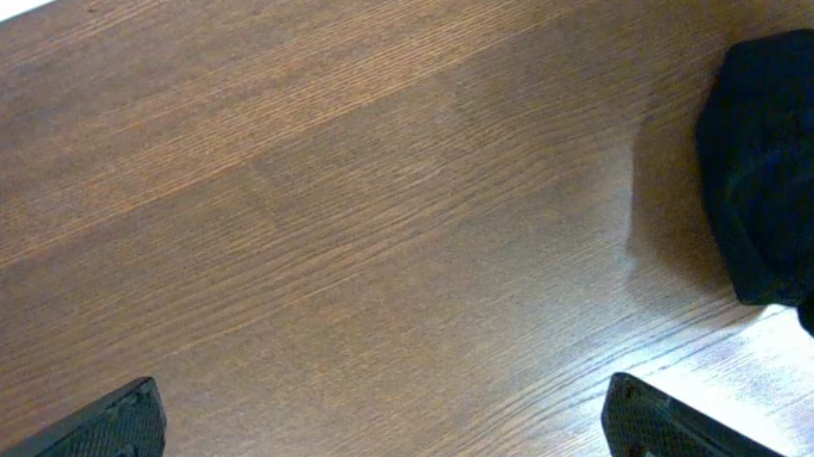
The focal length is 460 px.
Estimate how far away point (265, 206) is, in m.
0.315
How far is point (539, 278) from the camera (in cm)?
33.2
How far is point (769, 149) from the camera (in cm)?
29.7
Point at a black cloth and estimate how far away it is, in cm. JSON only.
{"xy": [765, 132], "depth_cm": 30.1}
